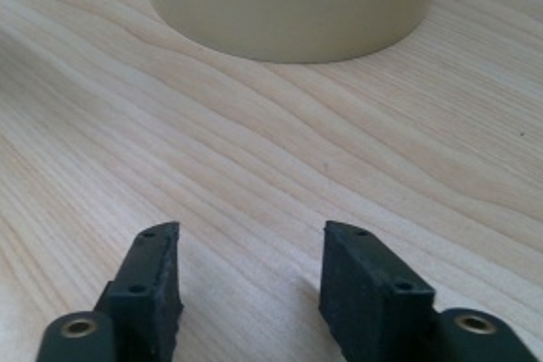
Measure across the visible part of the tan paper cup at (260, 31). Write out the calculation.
Real span ≈ 9.5 cm
Edges: (178, 31), (410, 31)
Span in the image = 410 - 178 = 232 px
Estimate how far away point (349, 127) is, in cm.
14.3
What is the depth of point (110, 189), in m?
0.129
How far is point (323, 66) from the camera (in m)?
0.161
